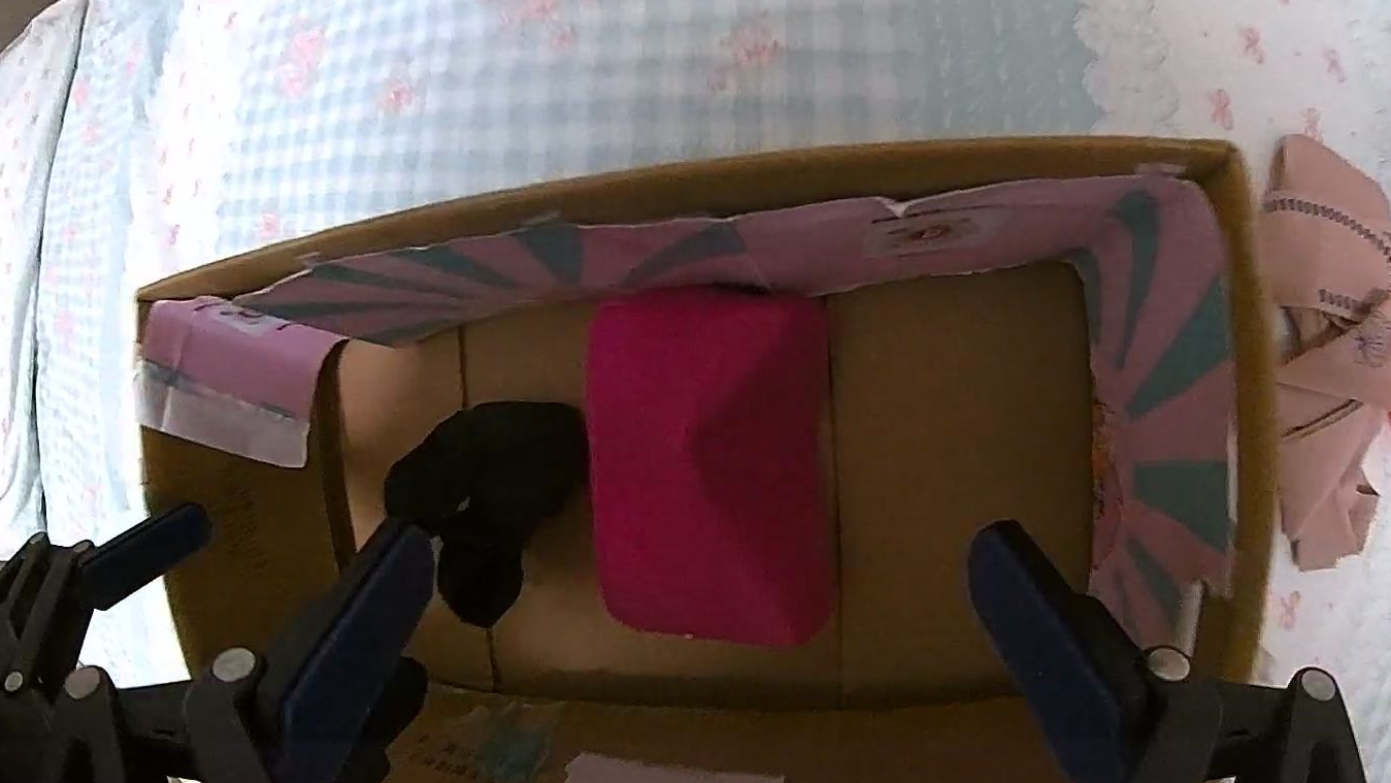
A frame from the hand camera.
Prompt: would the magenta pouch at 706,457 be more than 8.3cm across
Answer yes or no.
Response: No.

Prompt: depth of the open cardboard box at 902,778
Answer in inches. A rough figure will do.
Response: 6in.

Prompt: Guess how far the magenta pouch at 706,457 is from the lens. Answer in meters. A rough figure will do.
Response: 0.16m.

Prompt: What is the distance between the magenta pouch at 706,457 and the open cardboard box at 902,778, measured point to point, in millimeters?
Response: 115mm.

